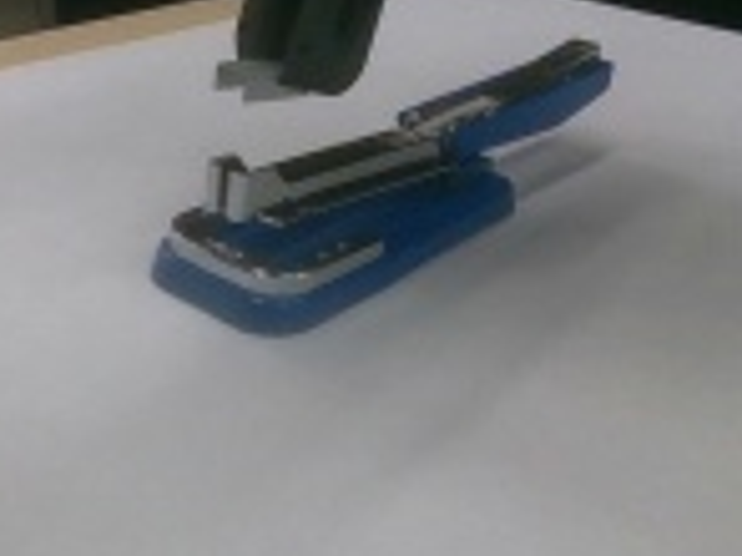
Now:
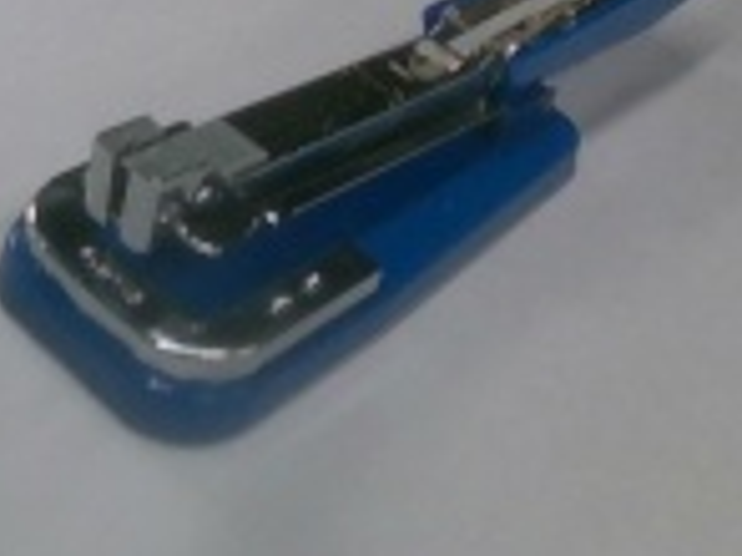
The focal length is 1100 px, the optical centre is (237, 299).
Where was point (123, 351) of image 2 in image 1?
[233, 286]
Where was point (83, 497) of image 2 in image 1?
[219, 358]
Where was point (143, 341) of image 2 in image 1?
[247, 275]
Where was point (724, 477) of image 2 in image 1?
[619, 340]
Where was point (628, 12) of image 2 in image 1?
[536, 113]
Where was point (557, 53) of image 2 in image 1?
[484, 134]
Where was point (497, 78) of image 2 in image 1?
[446, 145]
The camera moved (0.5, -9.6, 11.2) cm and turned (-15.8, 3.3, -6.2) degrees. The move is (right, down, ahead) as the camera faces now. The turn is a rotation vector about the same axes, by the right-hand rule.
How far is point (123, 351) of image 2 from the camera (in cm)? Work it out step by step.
Same point in image 1: (233, 286)
Lens distortion: small
Without the rotation = (233, 286) rotated by (15.8, -3.3, 6.2) degrees = (186, -30)
Parallax in y = -30 − 351 = -381 px
Pixels from centre = -30 − 299 = -329 px
Depth = (focal length × move down − pixels from centre × move ahead) ÷ parallax = (1100 × (-9.6) − (-329) × 11.2) ÷ (-381) = (-10560 − (-3684.8)) ÷ (-381) = -6875.2 ÷ (-381) = 18.0 cm
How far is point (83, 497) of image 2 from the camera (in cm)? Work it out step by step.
Same point in image 1: (219, 358)
Lens distortion: small
Without the rotation = (219, 358) rotated by (15.8, -3.3, 6.2) degrees = (164, 45)
Parallax in y = 45 − 497 = -452 px
Pixels from centre = 45 − 299 = -254 px
Depth = (focal length × move down − pixels from centre × move ahead) ÷ parallax = (1100 × (-9.6) − (-254) × 11.2) ÷ (-452) = (-10560 − (-2844.8)) ÷ (-452) = -7715.2 ÷ (-452) = 17.1 cm
